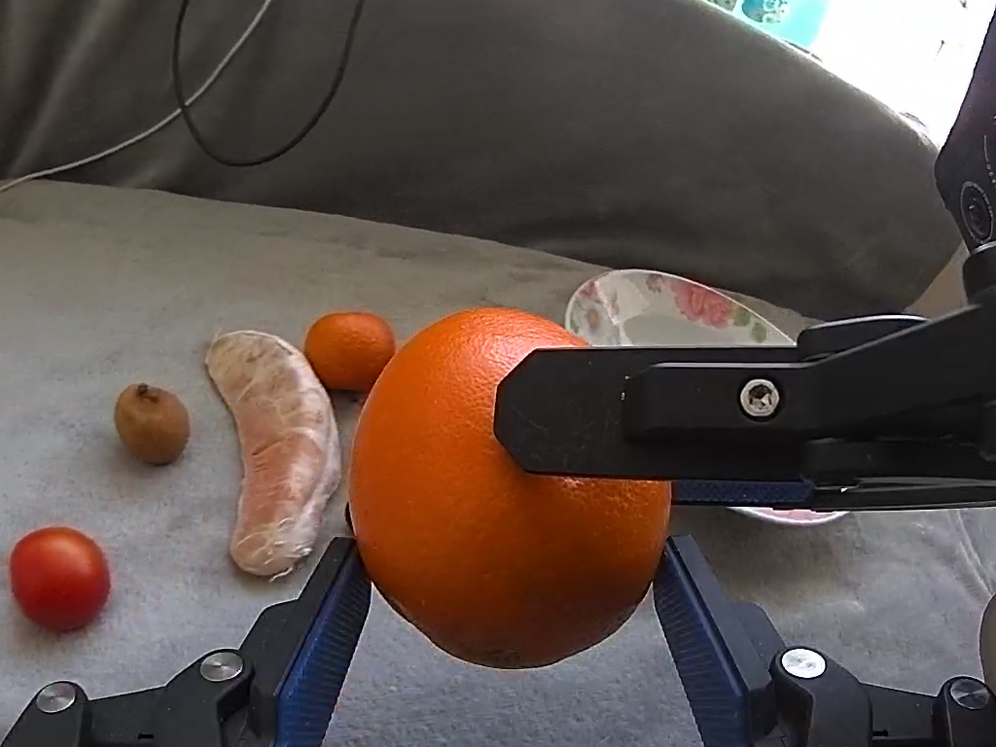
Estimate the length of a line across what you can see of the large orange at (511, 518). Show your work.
True size ~ 6.6 cm
Opposite edges: (404, 344), (590, 646)
Size in pixels = sqrt((590 - 404)**2 + (646 - 344)**2) = 355 px
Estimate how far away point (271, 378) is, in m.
0.21
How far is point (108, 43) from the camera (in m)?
0.24
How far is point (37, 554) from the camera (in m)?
0.13
